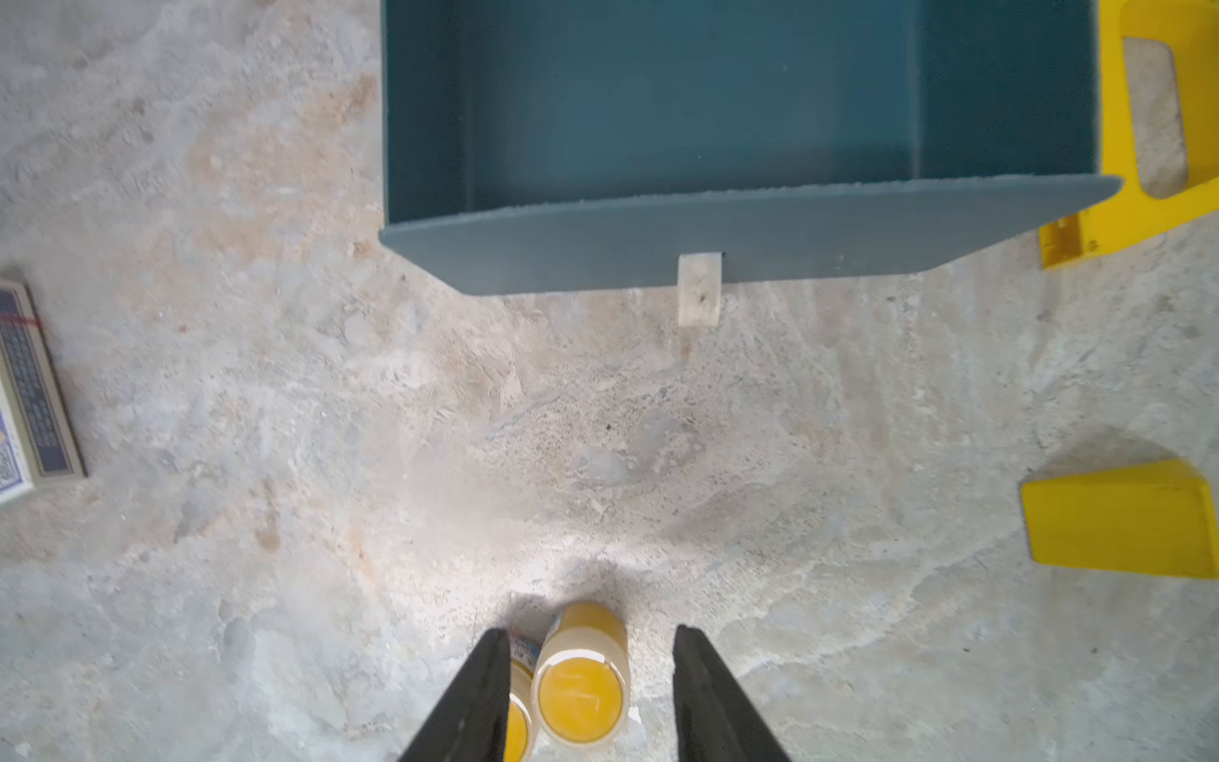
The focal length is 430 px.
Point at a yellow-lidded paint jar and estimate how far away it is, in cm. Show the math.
Pixel: (581, 678)
Endpoints: (535, 675), (629, 675)
Size in the image = 629 - 535 = 94 px
Real size ≈ 3.2 cm
Depth = focal length · real size / size in the image = 430 · 3.2 / 94 = 14.6 cm
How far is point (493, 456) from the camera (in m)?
0.18
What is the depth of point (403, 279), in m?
0.18
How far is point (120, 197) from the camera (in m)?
0.19
